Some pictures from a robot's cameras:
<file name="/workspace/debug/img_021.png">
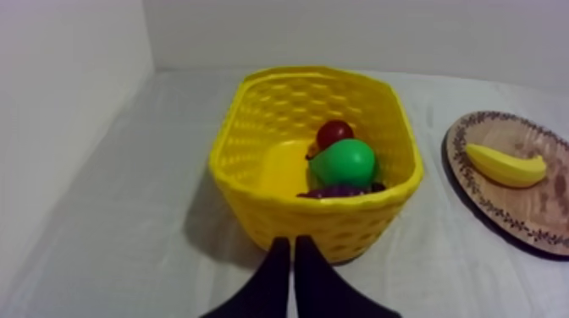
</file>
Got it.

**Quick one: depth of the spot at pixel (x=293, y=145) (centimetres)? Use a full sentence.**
The camera sees the spot at pixel (x=293, y=145) at a depth of 43.6cm.

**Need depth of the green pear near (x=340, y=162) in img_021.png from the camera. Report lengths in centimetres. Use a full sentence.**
The z-distance from the camera to the green pear near (x=340, y=162) in img_021.png is 33.9cm.

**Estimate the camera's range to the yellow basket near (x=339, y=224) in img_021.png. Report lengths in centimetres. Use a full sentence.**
Along the camera's viewing axis, the yellow basket near (x=339, y=224) in img_021.png is 24.5cm out.

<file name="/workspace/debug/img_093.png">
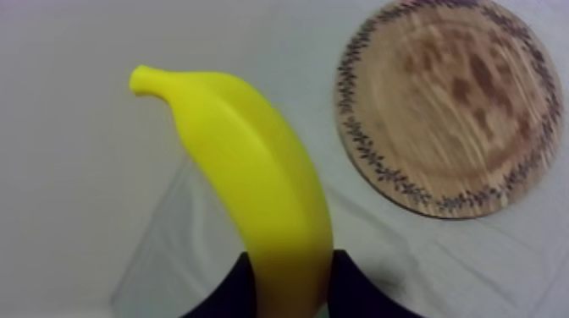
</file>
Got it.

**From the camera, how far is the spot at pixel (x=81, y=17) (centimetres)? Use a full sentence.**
The camera sees the spot at pixel (x=81, y=17) at a depth of 30.5cm.

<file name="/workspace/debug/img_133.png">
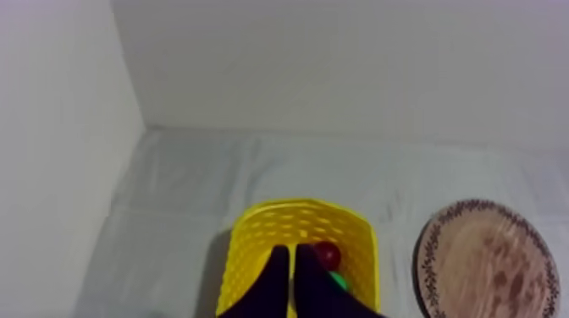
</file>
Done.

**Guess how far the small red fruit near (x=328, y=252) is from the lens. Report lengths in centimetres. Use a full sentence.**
The range from the camera to the small red fruit near (x=328, y=252) is 45.6cm.

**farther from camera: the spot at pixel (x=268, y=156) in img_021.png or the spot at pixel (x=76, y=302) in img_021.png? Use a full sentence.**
Between the spot at pixel (x=76, y=302) in img_021.png and the spot at pixel (x=268, y=156) in img_021.png, the one that lies farther from the camera is the spot at pixel (x=268, y=156) in img_021.png.

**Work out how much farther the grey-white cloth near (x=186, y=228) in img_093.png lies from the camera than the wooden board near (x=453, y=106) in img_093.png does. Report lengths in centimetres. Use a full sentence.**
Measured from the camera, the grey-white cloth near (x=186, y=228) in img_093.png sits behind the wooden board near (x=453, y=106) in img_093.png by 16.9cm.

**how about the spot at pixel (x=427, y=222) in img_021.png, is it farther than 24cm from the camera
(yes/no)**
yes

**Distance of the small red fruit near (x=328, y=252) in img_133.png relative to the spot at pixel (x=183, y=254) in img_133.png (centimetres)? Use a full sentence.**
Taking depth into account, the spot at pixel (x=183, y=254) in img_133.png and the small red fruit near (x=328, y=252) in img_133.png are 22.8cm apart.

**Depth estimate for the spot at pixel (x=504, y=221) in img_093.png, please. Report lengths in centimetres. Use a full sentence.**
By my estimate, the spot at pixel (x=504, y=221) in img_093.png is 33.8cm from the camera.

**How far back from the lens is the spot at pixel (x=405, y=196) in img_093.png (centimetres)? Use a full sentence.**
The spot at pixel (x=405, y=196) in img_093.png has a depth from the camera of 39.5cm.

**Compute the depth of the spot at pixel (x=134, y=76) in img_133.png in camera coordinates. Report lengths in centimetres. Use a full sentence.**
The picture puts the spot at pixel (x=134, y=76) in img_133.png at a depth of 56.6cm.

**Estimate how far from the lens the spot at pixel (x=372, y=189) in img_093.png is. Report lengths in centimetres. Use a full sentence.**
The spot at pixel (x=372, y=189) in img_093.png is at a depth of 42.0cm.

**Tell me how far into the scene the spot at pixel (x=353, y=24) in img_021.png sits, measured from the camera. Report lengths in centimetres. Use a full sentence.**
The spot at pixel (x=353, y=24) in img_021.png sits 57.9cm from the camera.

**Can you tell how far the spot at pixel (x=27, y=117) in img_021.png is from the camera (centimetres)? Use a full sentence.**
Relative to the camera, the spot at pixel (x=27, y=117) in img_021.png sits at a depth of 31.1cm.

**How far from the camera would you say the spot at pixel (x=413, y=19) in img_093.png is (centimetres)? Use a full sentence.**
The picture puts the spot at pixel (x=413, y=19) in img_093.png at a depth of 40.5cm.

